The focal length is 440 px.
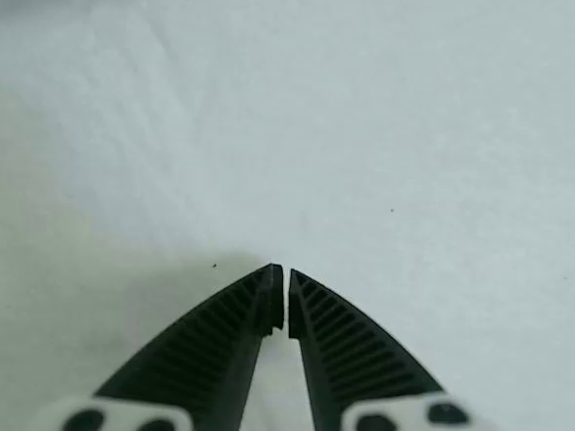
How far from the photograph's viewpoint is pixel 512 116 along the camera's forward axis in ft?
0.451

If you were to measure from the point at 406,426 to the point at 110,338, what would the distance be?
0.099 m

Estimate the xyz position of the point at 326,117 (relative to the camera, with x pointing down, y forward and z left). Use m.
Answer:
(-0.031, 0.137, -0.012)

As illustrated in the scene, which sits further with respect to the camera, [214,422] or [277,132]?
[277,132]

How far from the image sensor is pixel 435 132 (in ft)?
0.450

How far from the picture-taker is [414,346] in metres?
0.139

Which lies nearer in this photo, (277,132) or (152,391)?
(152,391)

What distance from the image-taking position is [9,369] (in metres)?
0.137

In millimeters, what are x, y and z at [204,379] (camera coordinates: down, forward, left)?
(32, 86, 16)

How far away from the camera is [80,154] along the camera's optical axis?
0.446 ft

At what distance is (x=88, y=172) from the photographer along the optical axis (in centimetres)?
13.6

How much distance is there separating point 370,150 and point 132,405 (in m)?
0.096

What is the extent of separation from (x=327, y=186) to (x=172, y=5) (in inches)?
2.82

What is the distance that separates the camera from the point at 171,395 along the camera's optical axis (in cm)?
8.2

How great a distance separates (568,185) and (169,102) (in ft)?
0.419

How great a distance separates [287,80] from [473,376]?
4.35 inches

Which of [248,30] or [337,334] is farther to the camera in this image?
[248,30]

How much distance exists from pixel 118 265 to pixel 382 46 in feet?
0.346

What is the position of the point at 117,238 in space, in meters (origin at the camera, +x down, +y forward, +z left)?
(0.007, 0.137, 0.052)

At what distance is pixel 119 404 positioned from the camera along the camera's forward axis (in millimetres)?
76

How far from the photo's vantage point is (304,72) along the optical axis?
13.6 centimetres
